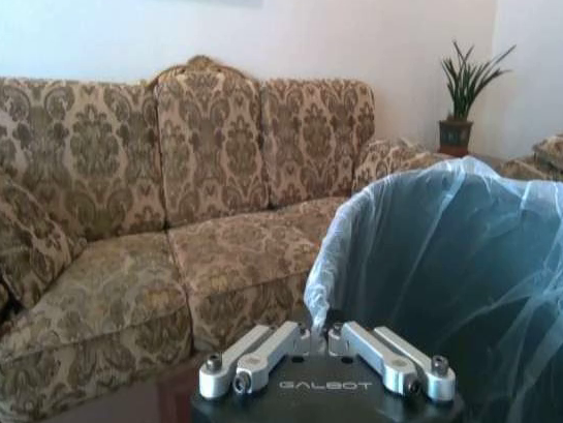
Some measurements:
Q1. Please tell me whether pixel (x=341, y=189) or pixel (x=130, y=104) is farther from the camera.
A1. Pixel (x=341, y=189)

Q2. I'm trying to figure out if pixel (x=536, y=52) or pixel (x=93, y=190) is closer to the camera. Which?
A2. Pixel (x=93, y=190)

Q3. Estimate how far from the lens pixel (x=358, y=141) is.
A3. 202 cm

Q4. From pixel (x=541, y=72), how far is pixel (x=536, y=52)?
A4. 14 cm

